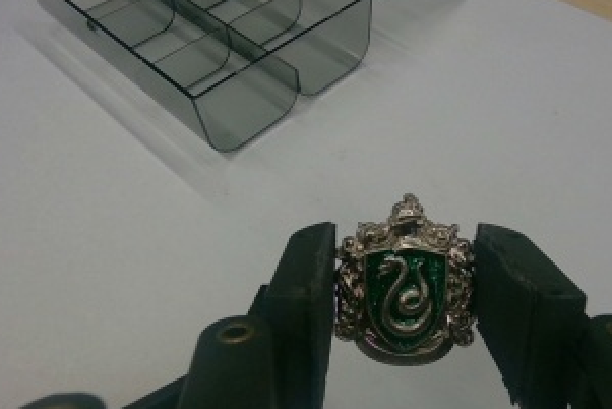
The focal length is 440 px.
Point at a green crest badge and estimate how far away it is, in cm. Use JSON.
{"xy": [405, 269], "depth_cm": 8.4}
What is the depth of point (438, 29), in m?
0.301
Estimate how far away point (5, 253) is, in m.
0.203
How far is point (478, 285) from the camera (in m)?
0.092
